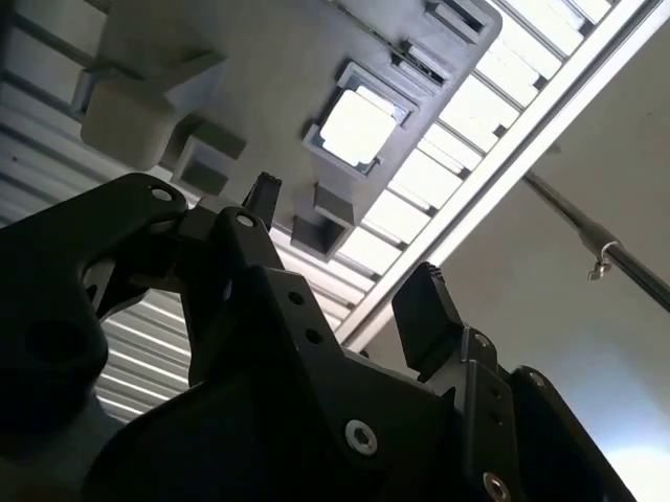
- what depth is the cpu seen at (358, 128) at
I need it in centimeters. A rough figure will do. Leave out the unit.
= 28
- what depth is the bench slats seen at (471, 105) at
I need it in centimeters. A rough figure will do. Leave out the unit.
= 30
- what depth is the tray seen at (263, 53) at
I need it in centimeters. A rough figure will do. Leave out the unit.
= 27
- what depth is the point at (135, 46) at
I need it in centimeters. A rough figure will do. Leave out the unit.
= 27
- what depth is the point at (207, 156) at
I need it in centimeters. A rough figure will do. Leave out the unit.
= 31
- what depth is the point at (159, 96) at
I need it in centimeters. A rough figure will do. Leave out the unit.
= 17
